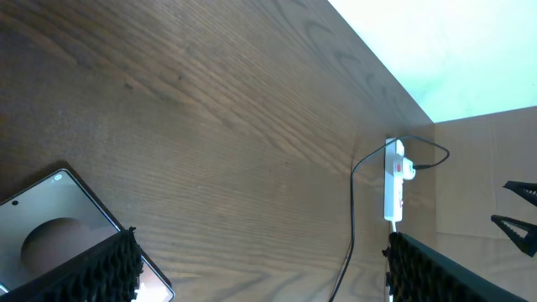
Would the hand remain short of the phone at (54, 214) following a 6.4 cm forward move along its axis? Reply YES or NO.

YES

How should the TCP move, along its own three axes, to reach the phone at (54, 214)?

17.5 cm left, 7.1 cm down, 10.3 cm forward

